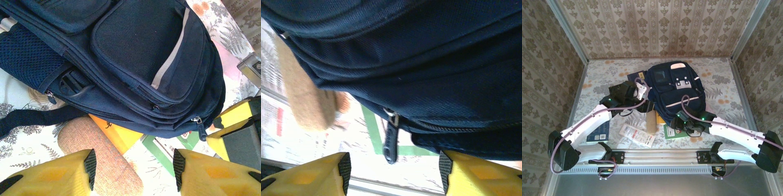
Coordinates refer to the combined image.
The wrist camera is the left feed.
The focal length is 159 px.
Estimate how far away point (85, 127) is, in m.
0.23
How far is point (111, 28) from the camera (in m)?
0.21
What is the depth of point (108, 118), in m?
0.23
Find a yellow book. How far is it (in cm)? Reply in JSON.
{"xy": [116, 134], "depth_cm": 26.5}
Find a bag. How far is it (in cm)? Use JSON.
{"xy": [134, 53], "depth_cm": 21.3}
